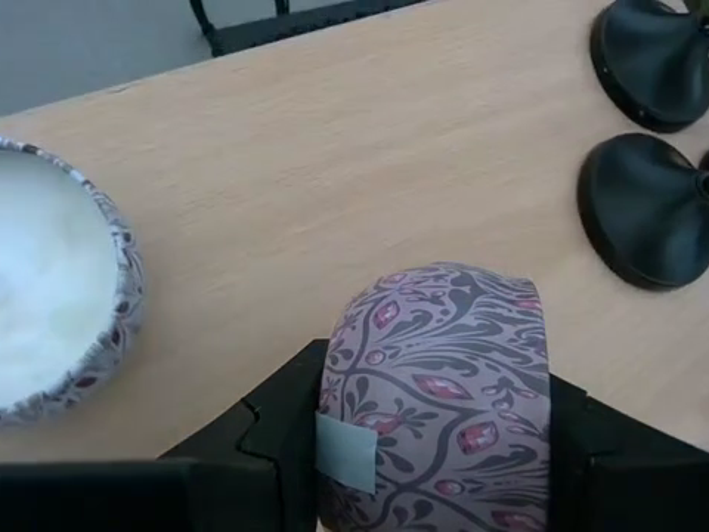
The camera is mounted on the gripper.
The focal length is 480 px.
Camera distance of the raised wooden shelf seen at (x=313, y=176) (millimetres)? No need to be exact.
154 mm.
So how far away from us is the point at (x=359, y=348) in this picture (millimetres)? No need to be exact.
85 mm.
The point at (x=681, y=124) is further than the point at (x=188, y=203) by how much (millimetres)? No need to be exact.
77 mm.
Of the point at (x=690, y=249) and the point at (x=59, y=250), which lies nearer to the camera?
The point at (x=59, y=250).
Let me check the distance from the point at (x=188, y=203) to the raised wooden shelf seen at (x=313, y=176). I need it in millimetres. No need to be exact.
40 mm.
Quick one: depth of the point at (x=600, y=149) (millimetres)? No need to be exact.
195 mm.
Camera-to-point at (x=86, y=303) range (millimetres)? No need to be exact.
98 mm.
